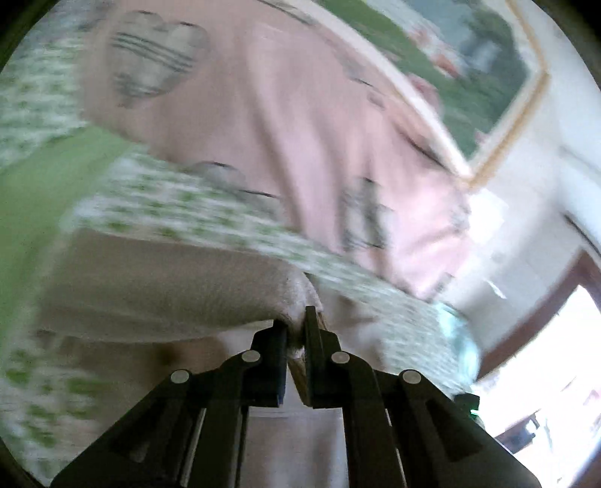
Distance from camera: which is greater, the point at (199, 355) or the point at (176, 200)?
The point at (176, 200)
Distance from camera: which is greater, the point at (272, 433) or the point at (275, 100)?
The point at (275, 100)
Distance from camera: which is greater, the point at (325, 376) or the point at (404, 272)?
The point at (404, 272)
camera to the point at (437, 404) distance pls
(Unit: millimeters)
49 millimeters
